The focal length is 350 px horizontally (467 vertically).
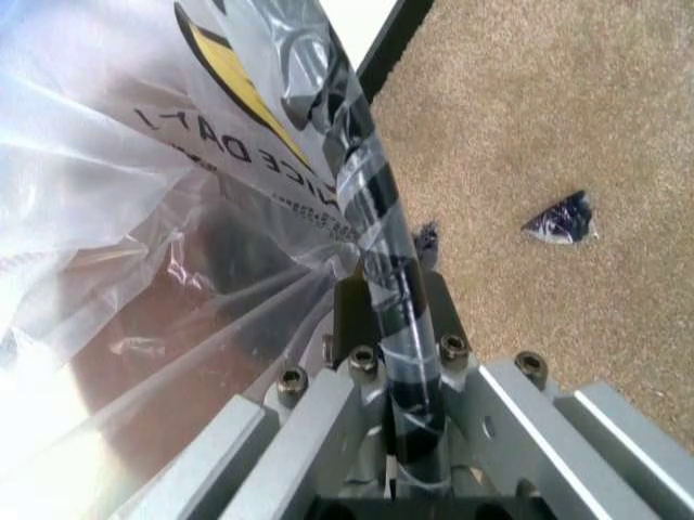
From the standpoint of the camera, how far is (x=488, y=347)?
384 mm

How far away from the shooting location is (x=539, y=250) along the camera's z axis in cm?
37.0

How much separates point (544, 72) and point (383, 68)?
206 millimetres

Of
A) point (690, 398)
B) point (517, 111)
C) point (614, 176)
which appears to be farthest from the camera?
point (517, 111)

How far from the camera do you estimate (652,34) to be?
1.123ft

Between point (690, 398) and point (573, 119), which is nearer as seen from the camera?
point (690, 398)

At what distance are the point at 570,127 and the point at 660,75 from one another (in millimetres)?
77

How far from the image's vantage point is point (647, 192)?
326 millimetres

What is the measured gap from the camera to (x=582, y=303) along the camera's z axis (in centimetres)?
34.1

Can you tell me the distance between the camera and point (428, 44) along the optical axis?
484mm

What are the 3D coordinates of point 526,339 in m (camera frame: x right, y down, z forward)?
(0.190, 0.060, 0.364)

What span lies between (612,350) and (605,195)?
0.373ft

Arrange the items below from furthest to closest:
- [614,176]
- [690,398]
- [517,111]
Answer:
[517,111] → [614,176] → [690,398]

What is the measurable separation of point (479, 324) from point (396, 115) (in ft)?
0.805

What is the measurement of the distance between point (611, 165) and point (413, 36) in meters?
0.282

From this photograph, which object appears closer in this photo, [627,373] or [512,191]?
[627,373]

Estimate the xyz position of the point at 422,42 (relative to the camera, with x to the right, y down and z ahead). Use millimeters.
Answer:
(110, -231, 489)

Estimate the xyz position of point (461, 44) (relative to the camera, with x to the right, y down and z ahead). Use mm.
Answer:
(154, -214, 457)

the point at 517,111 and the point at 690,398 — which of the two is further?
the point at 517,111

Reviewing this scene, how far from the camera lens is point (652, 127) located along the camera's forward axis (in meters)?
0.332

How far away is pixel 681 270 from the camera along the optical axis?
30.5cm

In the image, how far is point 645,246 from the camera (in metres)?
0.321

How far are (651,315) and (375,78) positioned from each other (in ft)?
1.240
